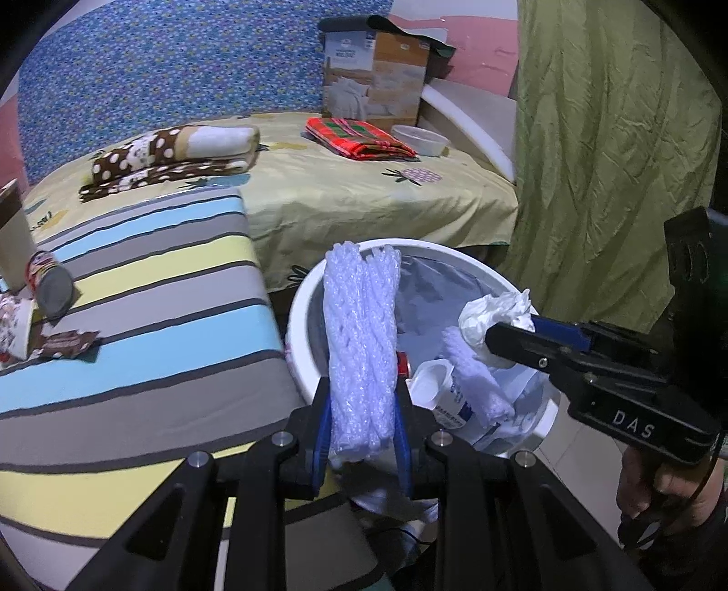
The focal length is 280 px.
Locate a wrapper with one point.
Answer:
(68,343)

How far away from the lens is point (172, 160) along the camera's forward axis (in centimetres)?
48.6

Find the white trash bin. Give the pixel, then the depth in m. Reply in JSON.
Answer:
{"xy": [300, 359], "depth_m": 0.175}

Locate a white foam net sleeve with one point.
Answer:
(362,328)

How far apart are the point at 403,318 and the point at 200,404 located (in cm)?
25.6

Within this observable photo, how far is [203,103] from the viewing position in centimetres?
85.1

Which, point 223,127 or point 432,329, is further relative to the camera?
point 223,127

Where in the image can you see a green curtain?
(614, 159)

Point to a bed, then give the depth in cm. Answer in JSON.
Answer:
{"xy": [364, 196], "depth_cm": 55.5}

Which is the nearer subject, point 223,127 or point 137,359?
point 137,359

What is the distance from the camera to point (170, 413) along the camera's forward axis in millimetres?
137

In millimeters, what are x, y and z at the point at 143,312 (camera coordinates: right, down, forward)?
(-179, -1, 181)

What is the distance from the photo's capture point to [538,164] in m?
0.676

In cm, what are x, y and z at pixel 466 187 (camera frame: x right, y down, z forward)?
(30.5, -36.2, 70.9)

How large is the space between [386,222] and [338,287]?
1.660ft

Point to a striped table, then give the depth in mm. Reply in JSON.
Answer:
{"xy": [150, 328], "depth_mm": 173}

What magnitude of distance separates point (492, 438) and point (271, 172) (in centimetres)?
65.0

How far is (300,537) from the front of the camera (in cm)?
10.9

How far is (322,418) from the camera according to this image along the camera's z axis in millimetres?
89

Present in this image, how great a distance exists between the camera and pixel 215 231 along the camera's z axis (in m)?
0.265

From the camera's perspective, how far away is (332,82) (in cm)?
96.1

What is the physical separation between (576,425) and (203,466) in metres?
1.111

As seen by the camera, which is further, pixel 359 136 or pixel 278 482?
pixel 359 136
